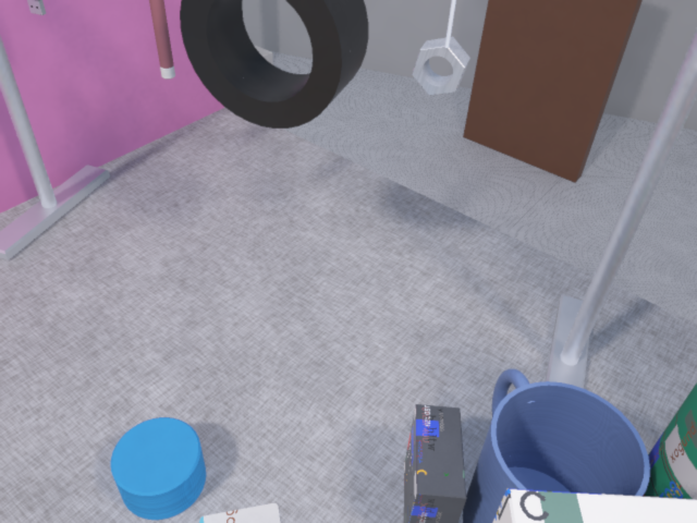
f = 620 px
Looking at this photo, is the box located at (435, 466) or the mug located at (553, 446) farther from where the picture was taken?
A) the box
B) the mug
B
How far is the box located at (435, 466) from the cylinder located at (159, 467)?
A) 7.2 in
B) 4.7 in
A
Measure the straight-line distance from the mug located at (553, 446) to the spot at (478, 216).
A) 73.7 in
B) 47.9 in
A
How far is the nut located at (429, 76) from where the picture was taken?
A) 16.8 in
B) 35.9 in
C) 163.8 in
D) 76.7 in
A
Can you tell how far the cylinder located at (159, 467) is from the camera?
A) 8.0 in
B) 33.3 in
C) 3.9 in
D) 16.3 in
D
